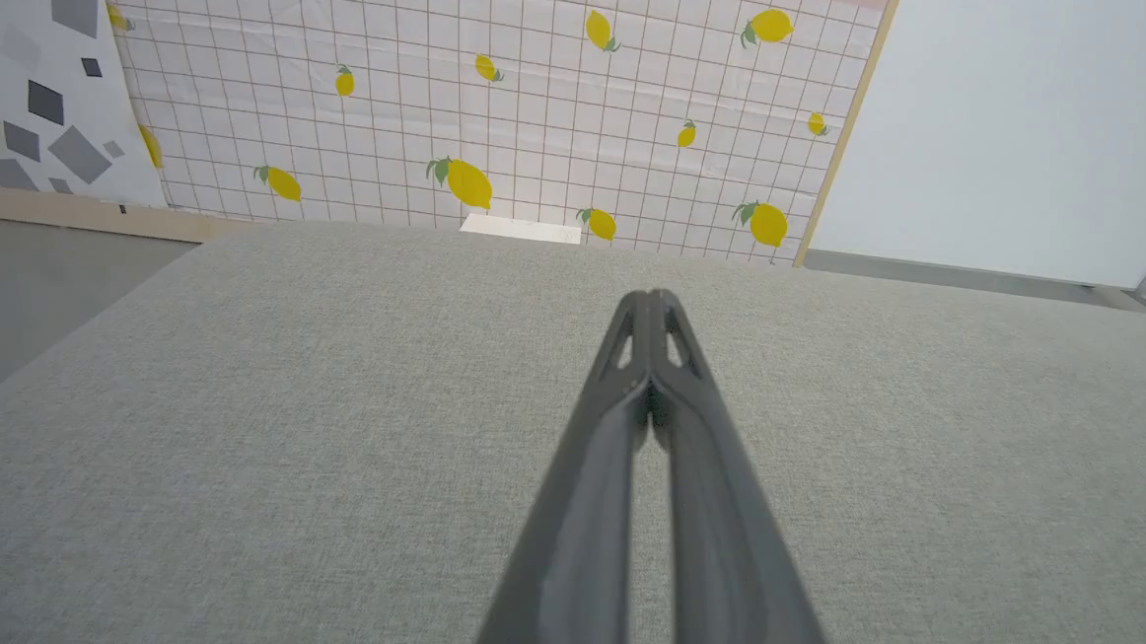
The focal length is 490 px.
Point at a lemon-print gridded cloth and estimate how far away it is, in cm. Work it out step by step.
Position in the image: (533, 63)
Edge pixels: (121, 54), (845, 116)
Span in pixels = √((845 − 121)² + (116 − 54)²) = 727 px
Actual span ≈ 115.4 cm
Depth = focal length × actual span / span in pixels = 490 × 115.4 / 727 = 77.8 cm
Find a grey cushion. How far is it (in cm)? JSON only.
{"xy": [278, 435], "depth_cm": 21.8}
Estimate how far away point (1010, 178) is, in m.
1.059
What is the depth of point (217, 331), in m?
0.271
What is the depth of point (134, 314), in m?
0.278
